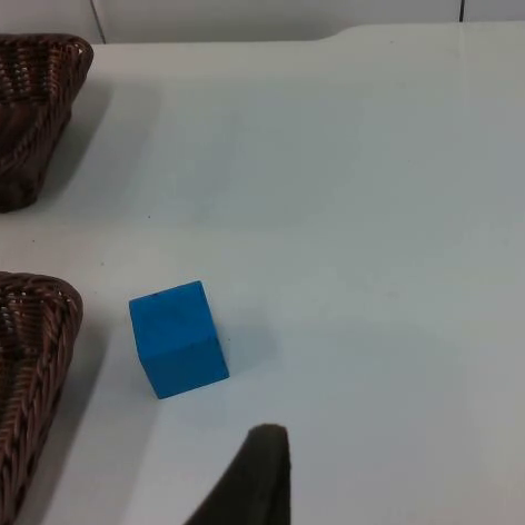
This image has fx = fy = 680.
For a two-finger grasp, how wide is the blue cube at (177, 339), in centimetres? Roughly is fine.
roughly 5 centimetres
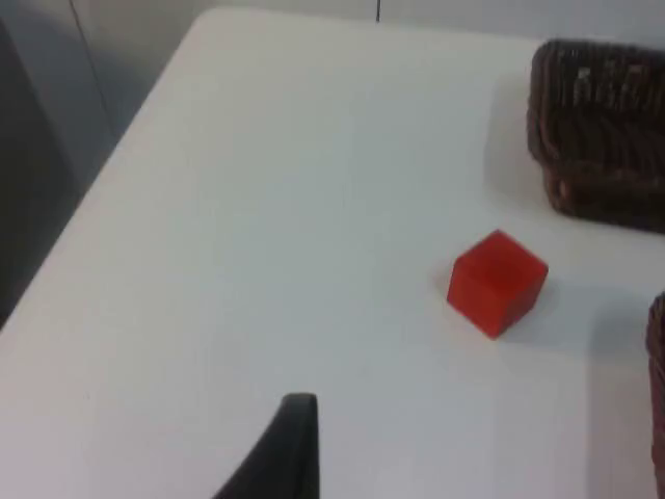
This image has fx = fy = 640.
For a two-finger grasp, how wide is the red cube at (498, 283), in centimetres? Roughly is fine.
roughly 7 centimetres
